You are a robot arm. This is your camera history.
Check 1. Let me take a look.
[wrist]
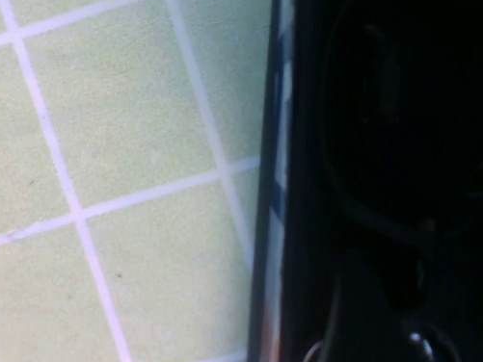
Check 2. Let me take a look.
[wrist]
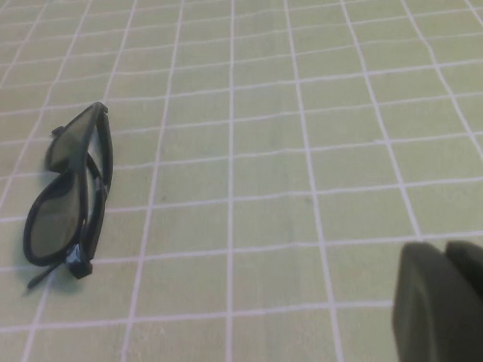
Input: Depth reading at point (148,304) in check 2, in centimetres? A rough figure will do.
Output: 29
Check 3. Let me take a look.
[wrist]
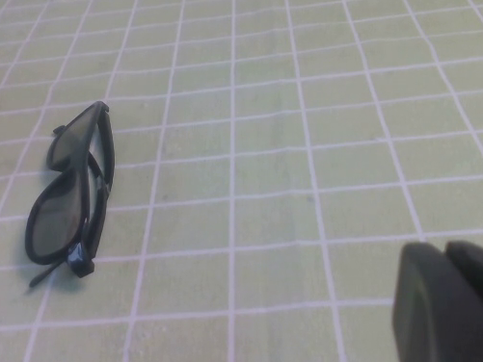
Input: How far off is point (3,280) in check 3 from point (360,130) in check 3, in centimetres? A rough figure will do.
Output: 23
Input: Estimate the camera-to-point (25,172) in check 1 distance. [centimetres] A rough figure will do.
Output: 15
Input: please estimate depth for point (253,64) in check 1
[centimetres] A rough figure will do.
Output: 15
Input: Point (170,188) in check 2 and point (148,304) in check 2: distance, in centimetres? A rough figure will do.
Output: 9
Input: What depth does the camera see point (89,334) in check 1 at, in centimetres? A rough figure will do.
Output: 15
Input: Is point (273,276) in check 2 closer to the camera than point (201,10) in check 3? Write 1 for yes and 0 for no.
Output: 1
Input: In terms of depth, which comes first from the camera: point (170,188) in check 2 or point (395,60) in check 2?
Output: point (170,188) in check 2
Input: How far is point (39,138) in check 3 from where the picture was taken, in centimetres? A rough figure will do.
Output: 42
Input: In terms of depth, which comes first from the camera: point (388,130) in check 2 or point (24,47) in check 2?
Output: point (388,130) in check 2
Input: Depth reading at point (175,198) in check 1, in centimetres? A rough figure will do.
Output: 15
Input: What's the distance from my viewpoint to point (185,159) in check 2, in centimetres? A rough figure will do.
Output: 38
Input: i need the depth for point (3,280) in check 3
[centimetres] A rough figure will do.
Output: 32
